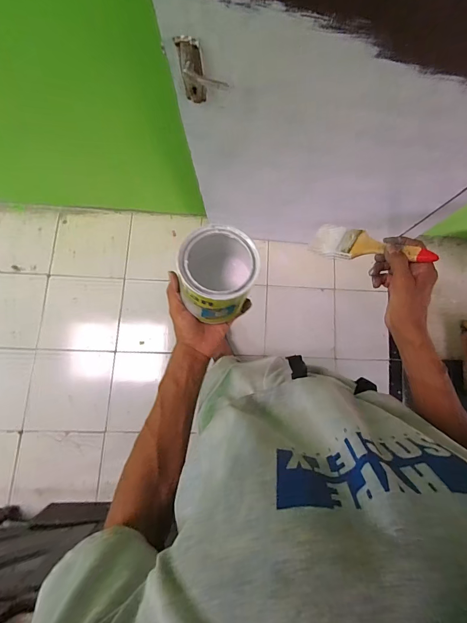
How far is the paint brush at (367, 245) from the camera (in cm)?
49.1
